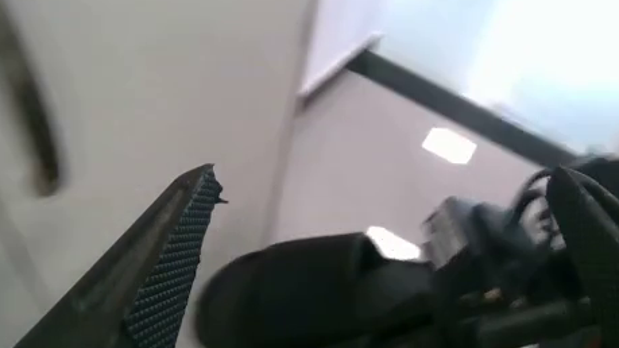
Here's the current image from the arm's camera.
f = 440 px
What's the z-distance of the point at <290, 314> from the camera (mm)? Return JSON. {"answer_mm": 277}
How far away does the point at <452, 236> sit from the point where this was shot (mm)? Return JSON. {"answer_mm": 213}
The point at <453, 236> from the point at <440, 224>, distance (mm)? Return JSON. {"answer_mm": 13}
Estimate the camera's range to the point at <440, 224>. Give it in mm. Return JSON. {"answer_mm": 224}
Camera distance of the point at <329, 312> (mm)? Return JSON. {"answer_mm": 271}
